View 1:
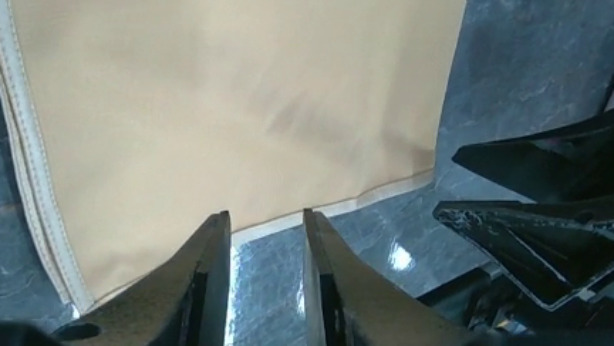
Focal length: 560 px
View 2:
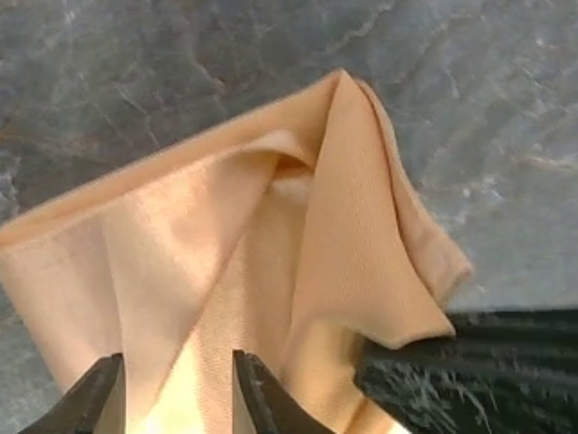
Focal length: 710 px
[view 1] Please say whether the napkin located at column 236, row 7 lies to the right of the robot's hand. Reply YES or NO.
NO
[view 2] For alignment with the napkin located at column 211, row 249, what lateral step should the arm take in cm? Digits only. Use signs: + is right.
0.8
